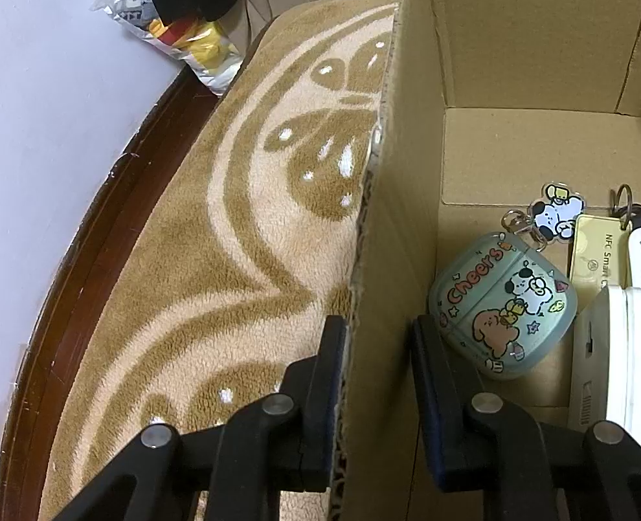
The surface at column 401, row 273 and the surface at column 92, row 463: distance?
25.3 cm
From the surface at column 435, row 221, how far is the surface at column 471, row 277?
3.6 cm
How far are the surface at column 548, row 336 and the surface at column 451, row 99 from each other?
14.4 cm
What distance is the surface at column 471, row 277 from the camera at?
14.9 cm
In terms of depth, which comes first from the camera: the surface at column 435, row 221 or the surface at column 92, row 463?
the surface at column 435, row 221
